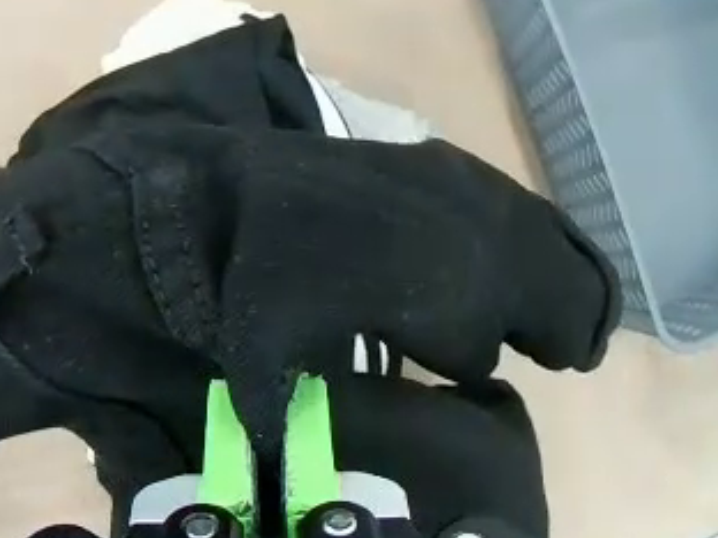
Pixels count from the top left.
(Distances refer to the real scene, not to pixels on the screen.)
point column 477, row 60 to point column 169, row 217 straight line:
0.46 m
closest to lens, point column 169, row 217 or point column 477, row 60:
point column 169, row 217
straight-line distance point column 622, row 454 to point column 254, row 479:
0.50 m
